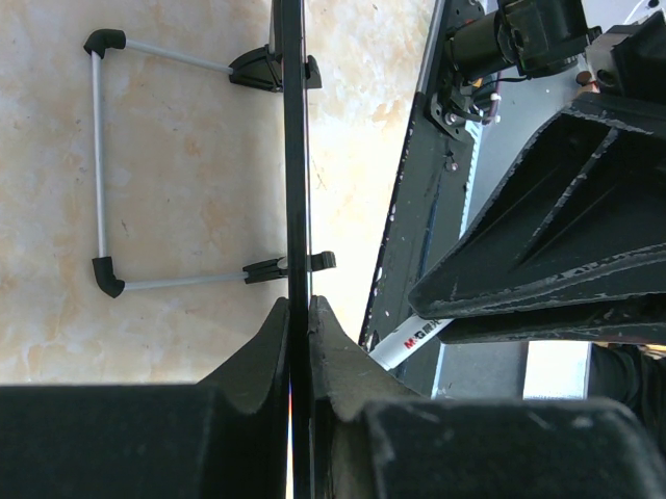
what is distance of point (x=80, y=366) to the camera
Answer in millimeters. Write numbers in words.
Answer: two hundred forty-six millimetres
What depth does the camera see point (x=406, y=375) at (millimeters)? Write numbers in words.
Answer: four hundred forty-seven millimetres
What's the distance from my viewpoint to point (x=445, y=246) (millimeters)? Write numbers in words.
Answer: five hundred fourteen millimetres
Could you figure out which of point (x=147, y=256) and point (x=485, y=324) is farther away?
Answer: point (x=147, y=256)
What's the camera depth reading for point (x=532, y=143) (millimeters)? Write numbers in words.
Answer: one hundred forty-nine millimetres
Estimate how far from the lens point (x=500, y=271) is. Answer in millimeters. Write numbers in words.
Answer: one hundred forty-two millimetres
